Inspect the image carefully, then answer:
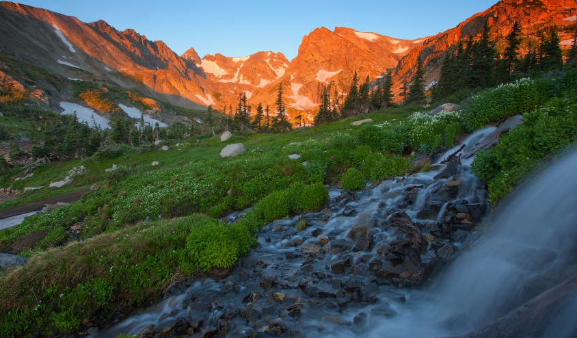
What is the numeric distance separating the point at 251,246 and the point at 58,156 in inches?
1728

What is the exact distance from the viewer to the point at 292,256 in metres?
8.99

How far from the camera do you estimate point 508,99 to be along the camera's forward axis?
13612mm

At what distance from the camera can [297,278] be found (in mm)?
7648

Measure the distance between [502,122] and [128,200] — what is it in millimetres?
18794

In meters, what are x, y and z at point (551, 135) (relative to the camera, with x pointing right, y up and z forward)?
(6.37, 0.82, 7.24)

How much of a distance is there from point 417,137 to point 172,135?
211 ft

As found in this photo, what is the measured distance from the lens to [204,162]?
22.9 metres

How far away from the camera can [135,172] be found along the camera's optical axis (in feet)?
77.7

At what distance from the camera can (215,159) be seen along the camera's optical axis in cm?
2297

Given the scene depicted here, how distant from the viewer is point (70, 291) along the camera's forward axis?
711 centimetres

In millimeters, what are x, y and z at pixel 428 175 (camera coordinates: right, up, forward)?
(5467, -256, 11426)

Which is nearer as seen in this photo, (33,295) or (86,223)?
(33,295)

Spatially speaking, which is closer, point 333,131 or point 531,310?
point 531,310

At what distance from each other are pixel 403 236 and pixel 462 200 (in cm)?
254

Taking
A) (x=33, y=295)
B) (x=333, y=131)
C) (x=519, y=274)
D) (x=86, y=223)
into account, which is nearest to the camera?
(x=519, y=274)

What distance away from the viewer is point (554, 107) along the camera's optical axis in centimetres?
839

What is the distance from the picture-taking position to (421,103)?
49.6 metres

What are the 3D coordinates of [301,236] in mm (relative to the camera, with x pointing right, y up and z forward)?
(449, -2413, 10216)

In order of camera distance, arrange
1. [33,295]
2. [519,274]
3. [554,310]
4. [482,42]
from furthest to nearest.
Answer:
[482,42]
[33,295]
[519,274]
[554,310]

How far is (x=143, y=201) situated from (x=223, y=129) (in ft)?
196

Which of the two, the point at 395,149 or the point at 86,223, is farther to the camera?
the point at 395,149

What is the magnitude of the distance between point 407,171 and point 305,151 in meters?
6.88
